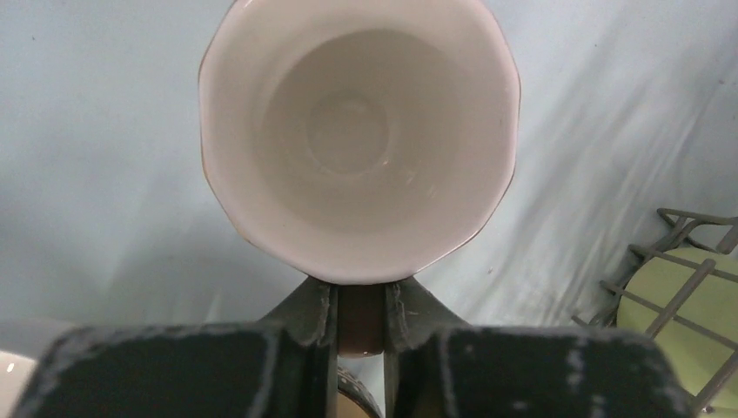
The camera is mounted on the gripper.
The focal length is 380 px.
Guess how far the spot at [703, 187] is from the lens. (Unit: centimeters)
That's 23.7 cm.
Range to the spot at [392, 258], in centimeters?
Somewhere near 9.8 cm.
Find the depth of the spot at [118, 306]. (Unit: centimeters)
The camera is 20.4 cm from the spot at [118, 306].
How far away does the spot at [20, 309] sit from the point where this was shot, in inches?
It's 7.8 in away.
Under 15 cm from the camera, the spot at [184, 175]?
no
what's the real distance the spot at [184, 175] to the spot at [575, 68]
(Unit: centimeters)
22.5 cm
